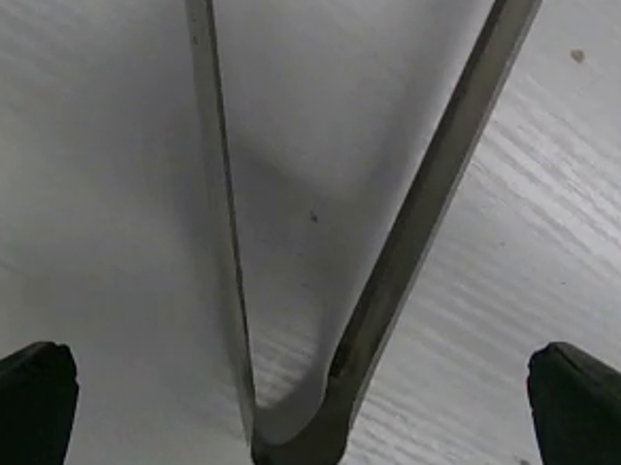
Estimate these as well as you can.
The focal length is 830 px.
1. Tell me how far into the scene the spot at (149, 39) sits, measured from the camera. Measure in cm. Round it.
About 17 cm
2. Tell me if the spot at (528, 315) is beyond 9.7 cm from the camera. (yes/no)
Yes
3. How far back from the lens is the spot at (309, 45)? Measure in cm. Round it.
About 17 cm
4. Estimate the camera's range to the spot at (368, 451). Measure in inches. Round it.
About 8 in
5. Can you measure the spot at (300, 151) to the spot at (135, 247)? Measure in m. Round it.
About 0.04 m
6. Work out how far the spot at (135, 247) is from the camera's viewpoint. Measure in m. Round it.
About 0.17 m
